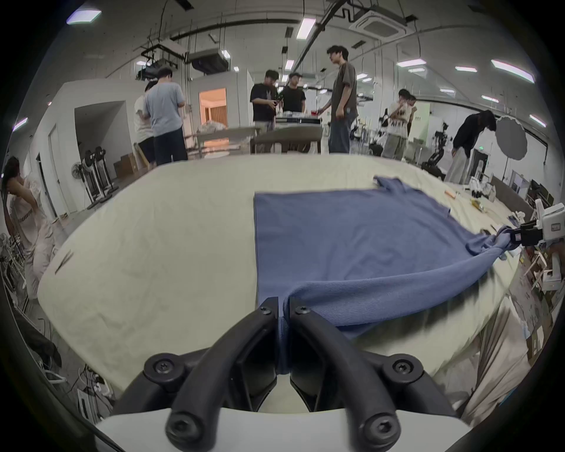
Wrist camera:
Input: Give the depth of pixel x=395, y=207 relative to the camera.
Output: 43.8 centimeters
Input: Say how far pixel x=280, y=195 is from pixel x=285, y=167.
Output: 30.3 centimeters
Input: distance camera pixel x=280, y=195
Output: 47.6 centimeters
